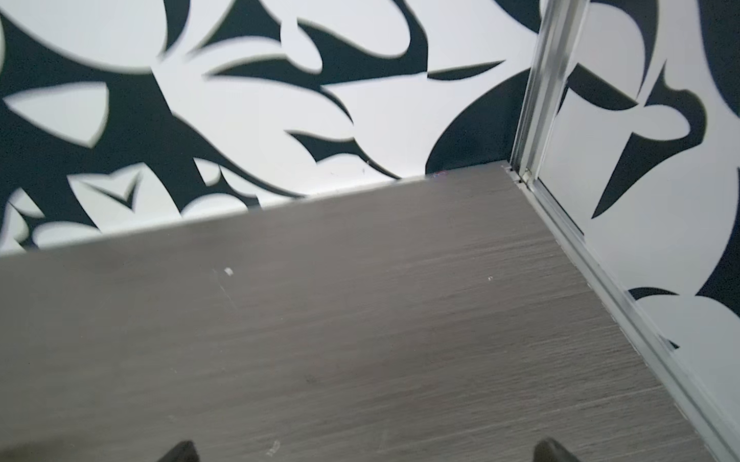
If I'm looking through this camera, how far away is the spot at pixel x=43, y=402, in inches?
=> 12.5
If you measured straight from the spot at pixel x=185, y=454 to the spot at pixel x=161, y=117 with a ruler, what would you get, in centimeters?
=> 45.9
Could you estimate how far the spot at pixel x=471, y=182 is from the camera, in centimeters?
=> 48.3
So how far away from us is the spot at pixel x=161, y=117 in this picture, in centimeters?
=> 44.3
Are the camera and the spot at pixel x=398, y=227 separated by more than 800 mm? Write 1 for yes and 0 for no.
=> 0
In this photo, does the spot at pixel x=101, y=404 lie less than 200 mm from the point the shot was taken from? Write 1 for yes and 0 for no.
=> 0
